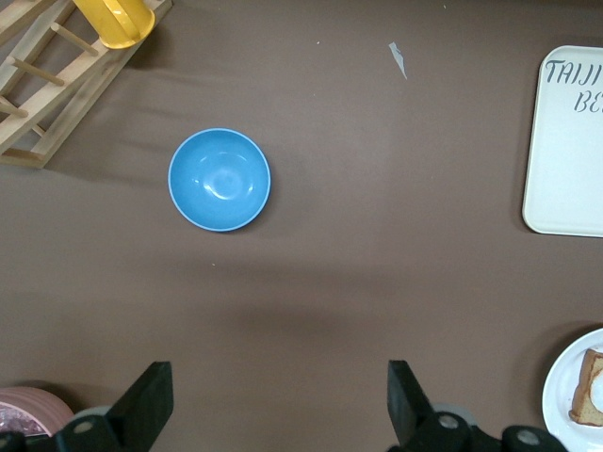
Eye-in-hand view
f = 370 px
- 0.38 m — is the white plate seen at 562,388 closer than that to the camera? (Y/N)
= N
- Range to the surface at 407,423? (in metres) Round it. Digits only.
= 0.12
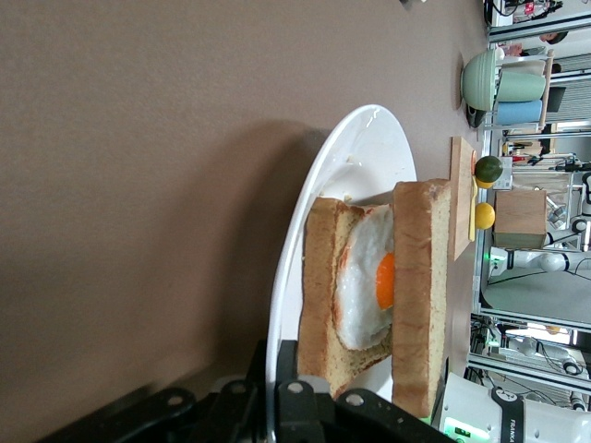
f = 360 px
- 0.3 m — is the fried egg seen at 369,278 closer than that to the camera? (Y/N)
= Y
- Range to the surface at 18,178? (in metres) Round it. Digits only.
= 0.08
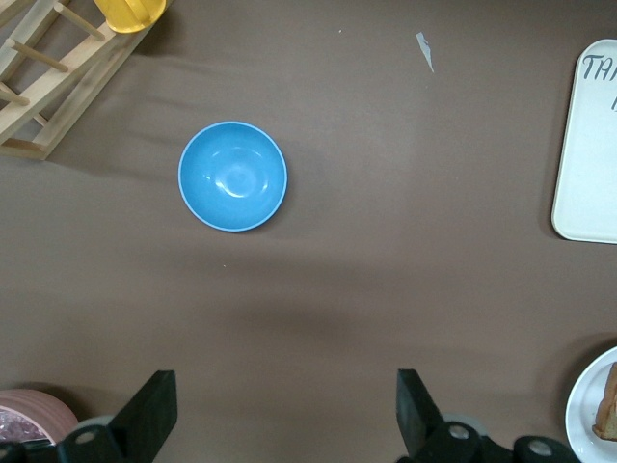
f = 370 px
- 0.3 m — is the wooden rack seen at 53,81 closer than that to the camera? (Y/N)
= N
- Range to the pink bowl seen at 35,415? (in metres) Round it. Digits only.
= 0.47
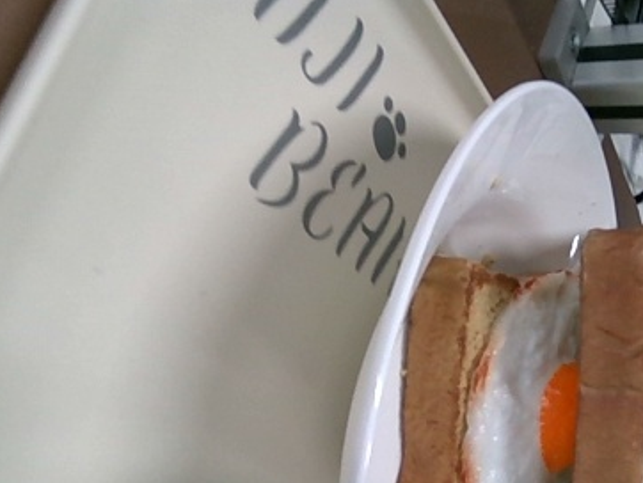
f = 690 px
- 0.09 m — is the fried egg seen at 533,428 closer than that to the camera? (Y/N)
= N
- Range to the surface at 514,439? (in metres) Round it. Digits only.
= 0.19
